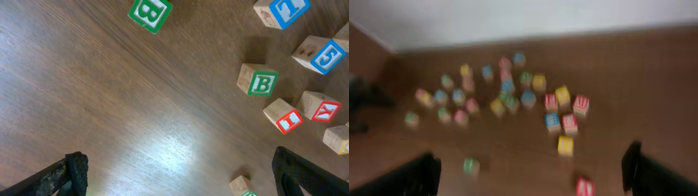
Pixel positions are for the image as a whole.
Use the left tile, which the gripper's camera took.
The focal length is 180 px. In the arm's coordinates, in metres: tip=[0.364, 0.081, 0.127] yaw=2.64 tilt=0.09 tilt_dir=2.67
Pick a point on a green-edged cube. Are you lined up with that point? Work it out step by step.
Green-edged cube: at (243, 187)
Where the gripper would land: (163, 77)
Offset right in the image ≈ 0.134 m
Offset up in the image ≈ -0.200 m
Image right, in the arm's axes = (cos(yaw), sin(yaw)) = (cos(2.64), sin(2.64)) = (-0.877, 0.481)
Image up, in the arm's axes = (-sin(yaw), cos(yaw)) = (-0.481, -0.877)
Move = offset right × image right + offset up × image up = 0.134 × (-0.877, 0.481) + (-0.200) × (-0.481, -0.877) = (-0.021, 0.240) m
Target = tip + move = (0.364, 0.081) + (-0.021, 0.240) = (0.343, 0.321) m
Length of the move = √((-0.021)² + 0.240²) = 0.241 m
Lined up (within 0.02 m)? 0.241 ≥ 0.02, so no
